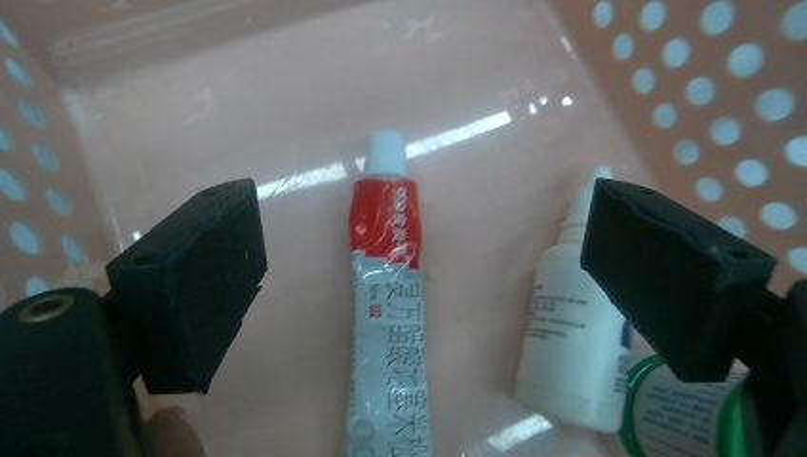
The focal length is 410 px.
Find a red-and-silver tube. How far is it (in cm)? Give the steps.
Location: (381, 286)
Edge pixels: (353, 293), (423, 293)
Size in the image = 423 − 353 = 70 px
True size ≈ 2.2 cm
Distance from the camera = focal length × true size / size in the image = 410 × 2.2 / 70 = 12.9 cm
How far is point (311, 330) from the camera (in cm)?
13.9
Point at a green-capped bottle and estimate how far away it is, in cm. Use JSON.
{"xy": [680, 408], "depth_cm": 10.4}
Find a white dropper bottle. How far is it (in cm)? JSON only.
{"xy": [571, 334], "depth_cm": 11.9}
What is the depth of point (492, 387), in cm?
14.1
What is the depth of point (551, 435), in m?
0.140
